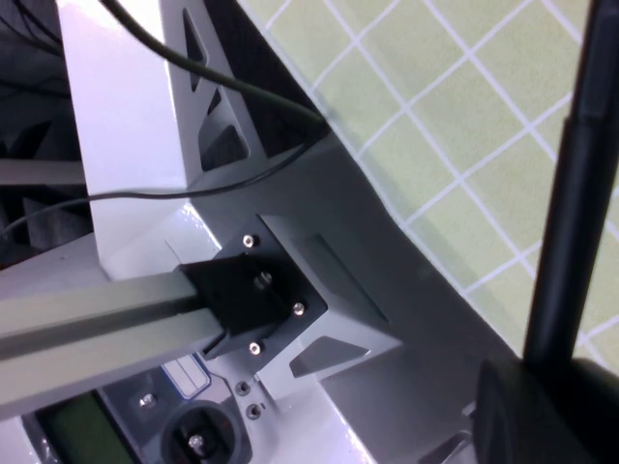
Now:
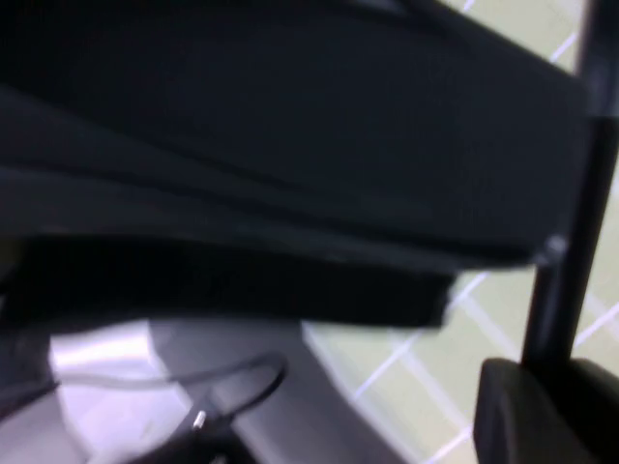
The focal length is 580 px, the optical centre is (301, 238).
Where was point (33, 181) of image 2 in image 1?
moved
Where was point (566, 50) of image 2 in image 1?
out of view
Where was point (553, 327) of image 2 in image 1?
moved
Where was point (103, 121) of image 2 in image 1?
moved
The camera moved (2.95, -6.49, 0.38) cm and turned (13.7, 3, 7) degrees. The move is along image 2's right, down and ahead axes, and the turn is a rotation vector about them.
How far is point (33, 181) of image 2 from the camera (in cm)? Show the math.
Match in image 1: it moved, so can't triangulate
Estimated depth ≈ 5.5 cm
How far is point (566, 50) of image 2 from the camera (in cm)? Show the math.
Match in image 1: out of view, so can't triangulate
Estimated depth ≈ 23.8 cm
